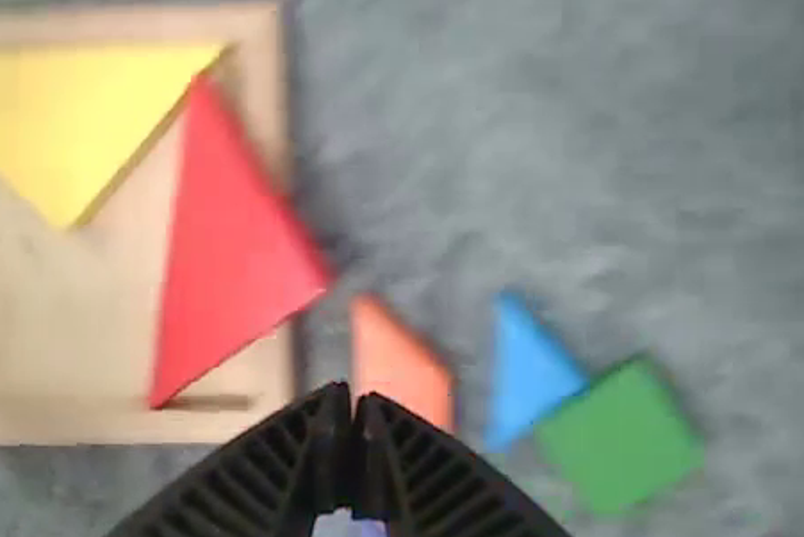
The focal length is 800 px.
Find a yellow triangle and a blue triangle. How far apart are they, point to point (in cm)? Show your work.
Yellow triangle: pixel (54, 113), depth ≈ 21.8 cm
Blue triangle: pixel (532, 371), depth ≈ 22.4 cm
Offset across the image ≈ 14.8 cm
Depth offset = 22.4 − 21.8 = 0.6 cm
Distance = √(offset across the image² + depth offset²) = √(14.8² + 0.6²) = 14.8 cm
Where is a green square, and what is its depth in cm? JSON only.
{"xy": [617, 432], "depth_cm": 22.4}
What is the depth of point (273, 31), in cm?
20.8
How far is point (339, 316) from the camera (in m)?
0.231
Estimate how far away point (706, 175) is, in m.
0.216
